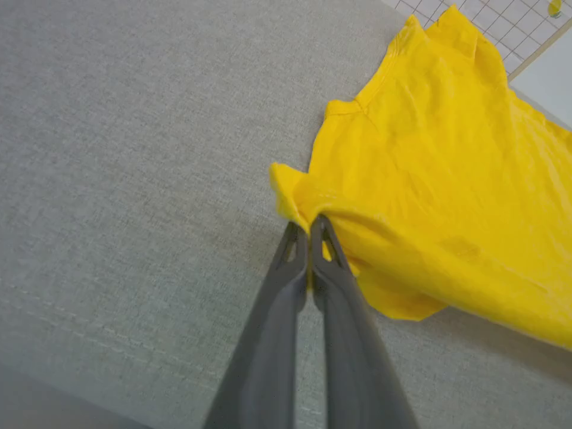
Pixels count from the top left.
In this image, the depth of point (x=61, y=221) is roughly 144 mm.
Measured from the camera, point (x=123, y=220) is 152 mm away.
The straight-line distance between point (x=320, y=102) and point (x=61, y=221) is 181 mm.
Point (x=62, y=266) appears at a camera distance of 138 mm.
The actual distance between point (x=5, y=338) and point (x=123, y=220) is close to 67 mm.
The distance between the lens and point (x=320, y=102) is 220 mm.
From where the picture was taken, point (x=182, y=158) is about 171 mm away.
Point (x=5, y=338) has a depth from the camera of 122 mm.
